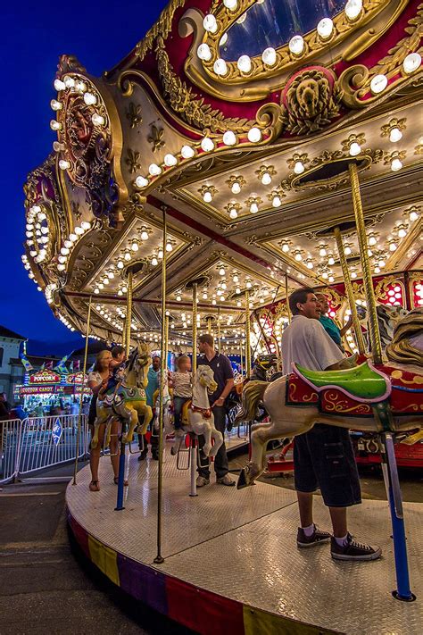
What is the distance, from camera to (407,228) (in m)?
5.83

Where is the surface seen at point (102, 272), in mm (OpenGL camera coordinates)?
(-2146, 876, -6953)

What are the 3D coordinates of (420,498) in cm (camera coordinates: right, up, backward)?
(235, -203, -398)

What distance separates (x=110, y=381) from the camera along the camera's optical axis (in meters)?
4.00

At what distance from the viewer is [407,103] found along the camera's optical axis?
10.4 ft

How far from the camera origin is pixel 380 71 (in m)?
2.48

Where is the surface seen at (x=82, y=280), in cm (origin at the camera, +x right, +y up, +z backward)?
(-263, 75, -723)

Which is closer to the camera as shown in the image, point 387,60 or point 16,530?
point 387,60

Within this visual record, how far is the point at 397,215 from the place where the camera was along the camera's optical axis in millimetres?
5387

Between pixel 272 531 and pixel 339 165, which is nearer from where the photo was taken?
pixel 272 531

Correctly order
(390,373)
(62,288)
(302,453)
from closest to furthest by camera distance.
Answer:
(390,373), (302,453), (62,288)

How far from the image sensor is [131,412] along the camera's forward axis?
3.60 meters

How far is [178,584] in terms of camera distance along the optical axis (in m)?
1.92

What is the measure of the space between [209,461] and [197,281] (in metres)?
4.29

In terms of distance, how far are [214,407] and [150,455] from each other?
7.69 feet

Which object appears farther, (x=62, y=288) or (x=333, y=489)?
(x=62, y=288)

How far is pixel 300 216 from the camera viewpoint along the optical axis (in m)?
5.19

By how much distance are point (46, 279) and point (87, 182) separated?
5.15m

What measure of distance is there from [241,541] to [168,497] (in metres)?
1.36

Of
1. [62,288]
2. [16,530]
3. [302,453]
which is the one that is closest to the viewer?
[302,453]

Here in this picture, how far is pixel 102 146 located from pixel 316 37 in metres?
2.15

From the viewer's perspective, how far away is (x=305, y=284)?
8.38 meters

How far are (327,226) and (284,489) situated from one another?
3747 mm
